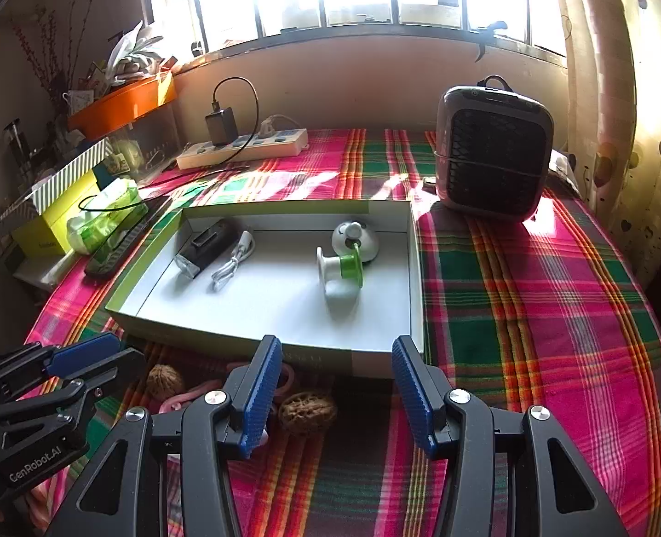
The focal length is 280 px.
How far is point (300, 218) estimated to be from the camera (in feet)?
0.862

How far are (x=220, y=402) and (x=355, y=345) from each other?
11.7cm

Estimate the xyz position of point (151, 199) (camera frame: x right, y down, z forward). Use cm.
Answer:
(-26.8, -10.4, 35.4)

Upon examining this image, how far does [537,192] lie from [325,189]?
237mm

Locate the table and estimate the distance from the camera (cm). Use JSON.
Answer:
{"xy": [543, 308], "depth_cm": 17.8}

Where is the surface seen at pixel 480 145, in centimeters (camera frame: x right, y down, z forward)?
(13.4, -11.1, 21.2)

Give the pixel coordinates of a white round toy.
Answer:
[355, 239]

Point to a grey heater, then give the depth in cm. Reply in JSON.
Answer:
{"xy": [493, 147], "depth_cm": 20.6}

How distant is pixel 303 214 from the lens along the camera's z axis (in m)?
0.259

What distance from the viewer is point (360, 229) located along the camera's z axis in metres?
0.228

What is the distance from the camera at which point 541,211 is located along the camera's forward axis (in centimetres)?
27.0

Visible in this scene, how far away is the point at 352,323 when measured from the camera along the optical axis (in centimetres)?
19.4

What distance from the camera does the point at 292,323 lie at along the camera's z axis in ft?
0.653

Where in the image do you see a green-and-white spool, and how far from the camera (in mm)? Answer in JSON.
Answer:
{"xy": [341, 268], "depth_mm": 203}

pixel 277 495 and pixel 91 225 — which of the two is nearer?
pixel 277 495

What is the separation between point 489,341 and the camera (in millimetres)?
169

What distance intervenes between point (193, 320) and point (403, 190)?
0.839 ft

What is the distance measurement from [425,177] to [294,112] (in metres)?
0.346

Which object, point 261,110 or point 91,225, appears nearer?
point 91,225

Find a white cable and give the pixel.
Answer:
(233,264)

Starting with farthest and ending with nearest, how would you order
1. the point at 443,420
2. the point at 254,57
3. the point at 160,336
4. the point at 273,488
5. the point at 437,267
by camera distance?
the point at 254,57
the point at 437,267
the point at 160,336
the point at 273,488
the point at 443,420

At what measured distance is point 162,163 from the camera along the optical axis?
53.3cm
